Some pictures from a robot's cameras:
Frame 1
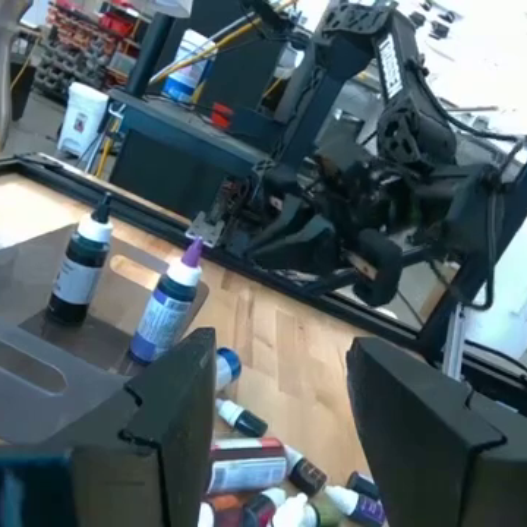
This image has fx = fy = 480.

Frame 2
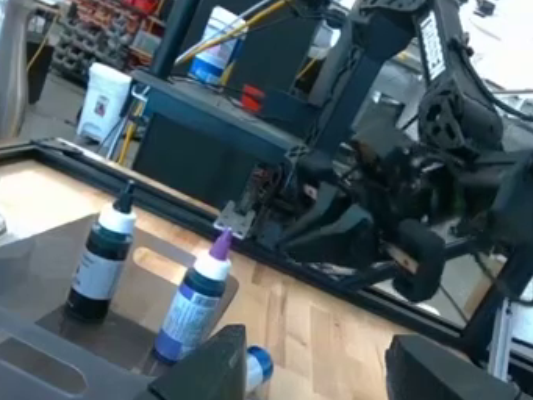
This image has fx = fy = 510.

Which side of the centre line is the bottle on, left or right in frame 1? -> left
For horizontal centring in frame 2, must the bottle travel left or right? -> right
